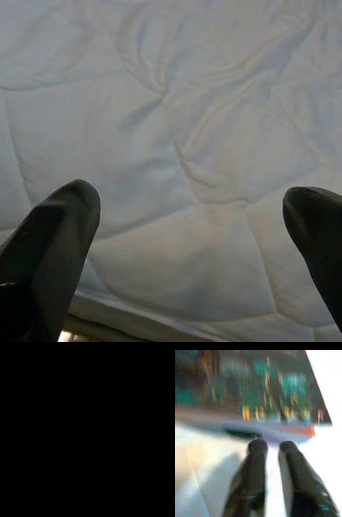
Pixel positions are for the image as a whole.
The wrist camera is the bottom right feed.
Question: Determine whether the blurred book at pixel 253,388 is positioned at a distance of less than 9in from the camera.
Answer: Yes

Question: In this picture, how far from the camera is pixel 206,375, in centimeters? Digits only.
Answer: 11.2

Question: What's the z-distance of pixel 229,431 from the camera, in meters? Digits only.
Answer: 0.124

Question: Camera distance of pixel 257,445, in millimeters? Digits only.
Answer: 98

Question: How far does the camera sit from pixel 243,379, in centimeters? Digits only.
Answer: 11.9

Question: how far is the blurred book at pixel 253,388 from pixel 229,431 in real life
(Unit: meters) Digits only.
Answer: 0.043

